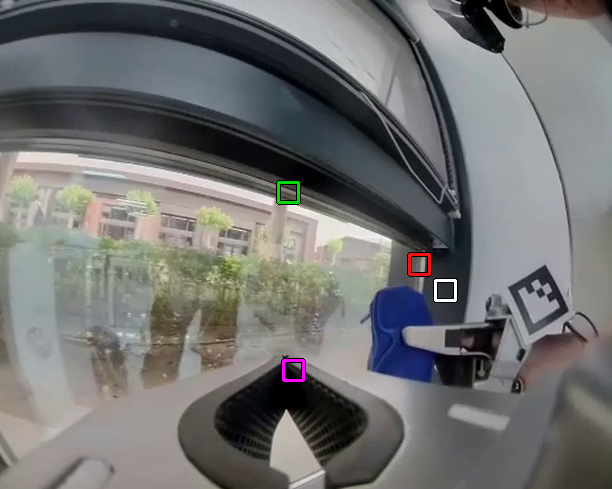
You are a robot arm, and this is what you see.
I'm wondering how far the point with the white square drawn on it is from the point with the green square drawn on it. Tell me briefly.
Around 0.450 m.
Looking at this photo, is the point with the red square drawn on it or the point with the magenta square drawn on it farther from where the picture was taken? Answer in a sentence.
The point with the red square drawn on it is more distant.
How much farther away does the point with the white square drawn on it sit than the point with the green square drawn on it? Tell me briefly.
0.177 m, approximately.
